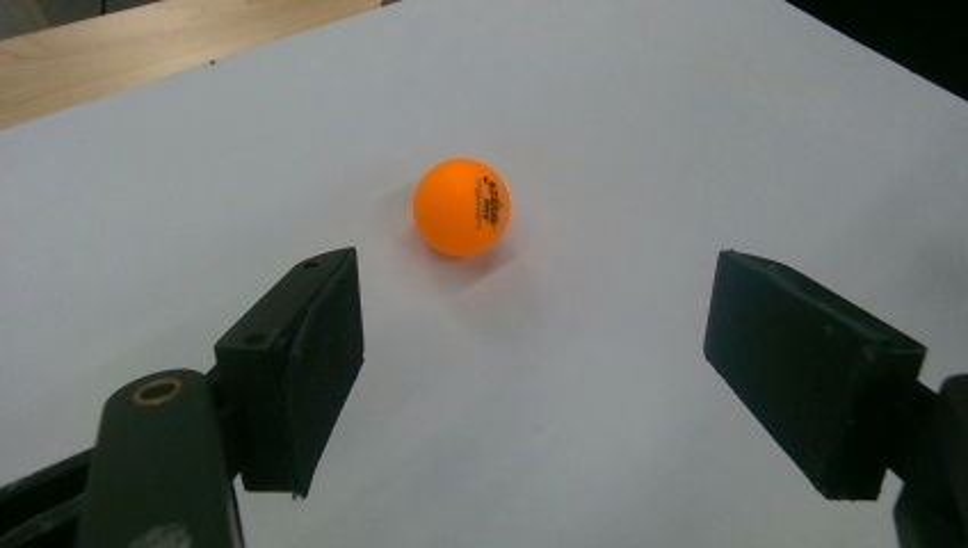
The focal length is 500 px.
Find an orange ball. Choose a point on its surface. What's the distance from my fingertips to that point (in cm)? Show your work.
Where the fingertips would meet: at (528, 282), depth ≈ 11.2 cm
Orange ball: at (462, 199), depth ≈ 19.1 cm
Ahead = object depth - fingertip depth = 19.1 - 11.2 = 7.9 cm
Right of the fingertips ≈ -1.8 cm
Down from the fingertips ≈ -3.1 cm
Distance = √(ahead² + right² + down²) = √(7.9² + (-1.8)² + (-3.1)²) = 8.7 cm
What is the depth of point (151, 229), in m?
0.205
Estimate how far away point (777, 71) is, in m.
0.331
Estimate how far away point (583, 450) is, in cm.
18.1
